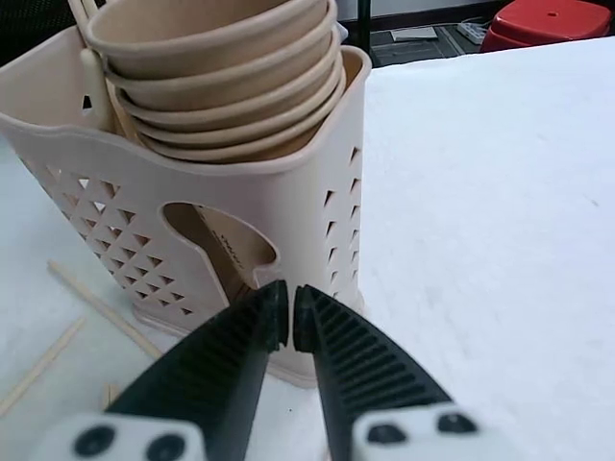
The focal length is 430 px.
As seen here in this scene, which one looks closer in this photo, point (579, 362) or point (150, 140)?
point (150, 140)

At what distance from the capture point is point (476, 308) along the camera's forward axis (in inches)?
10.35

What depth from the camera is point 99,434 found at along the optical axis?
71 millimetres

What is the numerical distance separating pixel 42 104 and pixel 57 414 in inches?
6.78

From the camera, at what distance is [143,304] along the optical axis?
26.4cm

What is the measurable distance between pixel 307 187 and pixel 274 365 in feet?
0.465

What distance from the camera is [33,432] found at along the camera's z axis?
0.240 meters

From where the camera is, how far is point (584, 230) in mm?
292

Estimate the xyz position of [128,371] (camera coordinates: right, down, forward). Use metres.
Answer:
(-0.112, 0.084, 0.260)

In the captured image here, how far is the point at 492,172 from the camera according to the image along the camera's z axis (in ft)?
1.109

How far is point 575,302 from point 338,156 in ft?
0.648

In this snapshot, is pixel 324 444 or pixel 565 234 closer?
pixel 324 444

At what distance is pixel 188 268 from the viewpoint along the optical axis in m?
0.199

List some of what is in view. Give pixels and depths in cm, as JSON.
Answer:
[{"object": "loose chopstick", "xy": [97, 303], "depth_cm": 29.9}, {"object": "cups", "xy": [222, 78], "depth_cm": 10.8}, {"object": "basket wall", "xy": [116, 192], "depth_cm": 17.0}]

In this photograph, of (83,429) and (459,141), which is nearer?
(83,429)

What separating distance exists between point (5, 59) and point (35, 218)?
0.251m

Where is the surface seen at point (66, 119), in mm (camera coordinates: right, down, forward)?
(-116, -52, 202)

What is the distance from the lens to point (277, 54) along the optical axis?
108 mm
